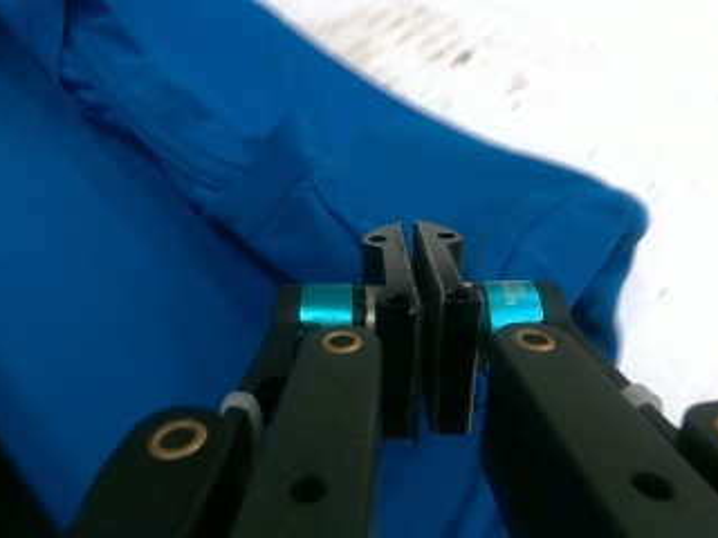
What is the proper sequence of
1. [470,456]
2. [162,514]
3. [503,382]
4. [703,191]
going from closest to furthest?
[162,514]
[503,382]
[470,456]
[703,191]

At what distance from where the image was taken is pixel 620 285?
0.566 feet

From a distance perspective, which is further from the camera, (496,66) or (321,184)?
(496,66)

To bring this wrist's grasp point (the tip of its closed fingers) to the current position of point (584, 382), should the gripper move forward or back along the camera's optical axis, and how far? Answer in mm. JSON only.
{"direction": "back", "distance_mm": 50}

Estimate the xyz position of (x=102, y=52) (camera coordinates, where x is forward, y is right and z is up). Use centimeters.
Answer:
(18.6, -9.9, 8.3)

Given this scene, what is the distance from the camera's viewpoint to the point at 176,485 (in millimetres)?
49

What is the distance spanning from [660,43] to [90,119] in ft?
1.030

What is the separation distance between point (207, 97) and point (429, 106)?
0.100m

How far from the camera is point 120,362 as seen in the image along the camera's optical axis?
0.125m

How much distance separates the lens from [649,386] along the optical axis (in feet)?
0.503

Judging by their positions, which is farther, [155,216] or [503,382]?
[155,216]

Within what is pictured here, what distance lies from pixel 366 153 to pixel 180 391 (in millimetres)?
118

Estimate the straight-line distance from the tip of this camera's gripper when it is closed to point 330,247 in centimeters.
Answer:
3.6

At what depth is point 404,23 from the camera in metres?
0.272

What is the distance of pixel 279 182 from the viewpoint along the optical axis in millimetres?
151

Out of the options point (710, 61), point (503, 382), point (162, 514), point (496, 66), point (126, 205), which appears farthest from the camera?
point (710, 61)

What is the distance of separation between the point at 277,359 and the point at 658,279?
161 millimetres

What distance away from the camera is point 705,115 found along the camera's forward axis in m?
0.250

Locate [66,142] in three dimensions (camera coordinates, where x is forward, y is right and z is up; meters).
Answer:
(0.183, -0.111, 0.048)

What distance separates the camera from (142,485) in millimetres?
49

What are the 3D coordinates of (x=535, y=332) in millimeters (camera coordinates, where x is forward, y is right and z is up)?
(74, 27, -10)

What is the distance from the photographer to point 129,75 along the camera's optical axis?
0.597ft

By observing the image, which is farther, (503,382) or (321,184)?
(321,184)

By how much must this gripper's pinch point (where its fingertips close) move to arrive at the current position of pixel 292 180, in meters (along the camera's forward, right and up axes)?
(0.037, -0.029, 0.033)

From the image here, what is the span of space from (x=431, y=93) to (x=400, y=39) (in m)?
0.049

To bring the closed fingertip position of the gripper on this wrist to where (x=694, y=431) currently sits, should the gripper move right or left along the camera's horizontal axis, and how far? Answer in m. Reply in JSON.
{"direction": "right", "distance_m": 0.031}

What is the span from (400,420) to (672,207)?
7.03 inches
